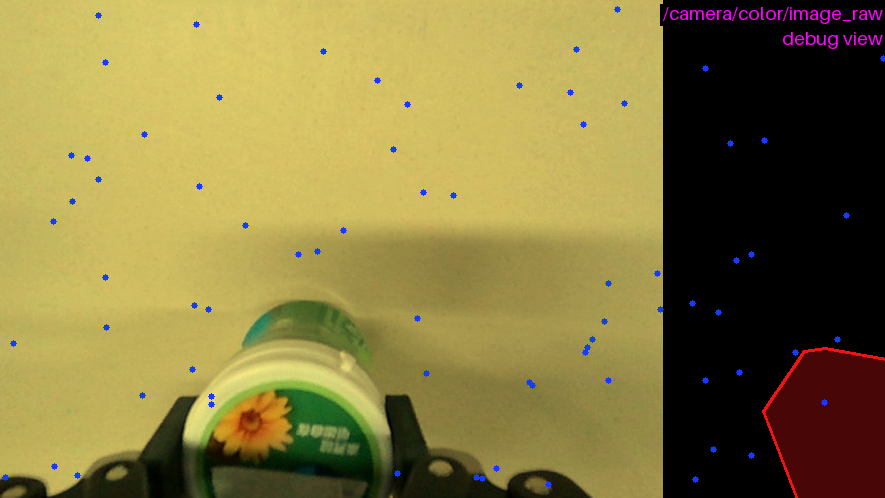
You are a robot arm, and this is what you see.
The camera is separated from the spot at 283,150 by 201mm.
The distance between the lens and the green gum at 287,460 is 127mm.
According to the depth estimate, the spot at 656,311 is 208mm from the camera.
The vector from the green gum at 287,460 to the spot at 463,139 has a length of 131mm.
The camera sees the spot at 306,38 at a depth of 193mm.
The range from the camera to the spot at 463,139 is 198mm.
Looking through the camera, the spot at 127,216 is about 208mm away.
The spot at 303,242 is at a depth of 208mm.
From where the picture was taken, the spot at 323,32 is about 193mm away.
